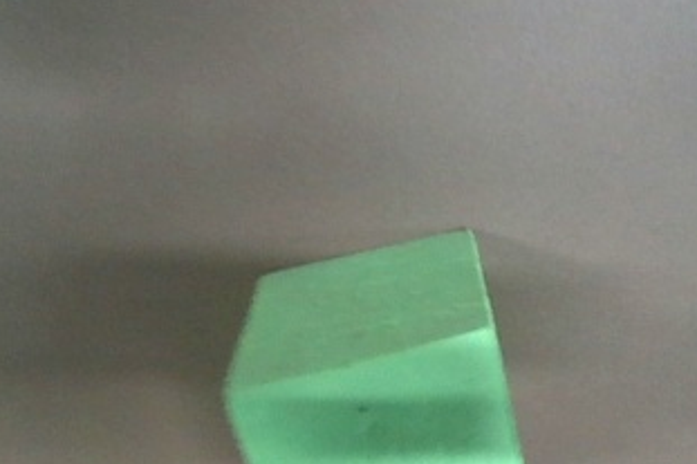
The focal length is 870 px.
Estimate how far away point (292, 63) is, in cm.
21.8
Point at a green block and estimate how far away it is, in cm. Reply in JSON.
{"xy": [368, 393], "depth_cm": 19.2}
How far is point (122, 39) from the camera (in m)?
0.213
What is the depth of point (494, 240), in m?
0.237
